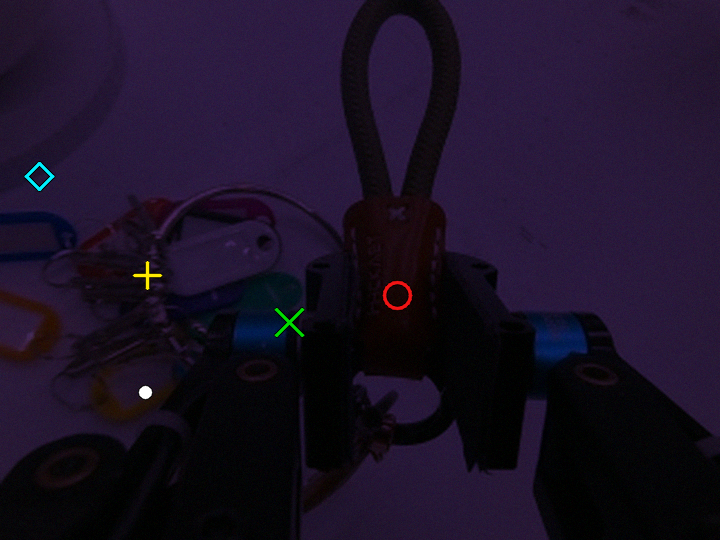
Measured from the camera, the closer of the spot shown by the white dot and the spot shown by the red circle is the spot shown by the red circle.
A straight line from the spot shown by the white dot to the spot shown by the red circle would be 12.2 centimetres long.
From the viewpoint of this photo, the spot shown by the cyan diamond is 20.5 centimetres away.
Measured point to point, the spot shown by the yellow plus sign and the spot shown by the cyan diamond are 8.3 centimetres apart.
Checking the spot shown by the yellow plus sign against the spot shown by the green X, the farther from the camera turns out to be the spot shown by the yellow plus sign.
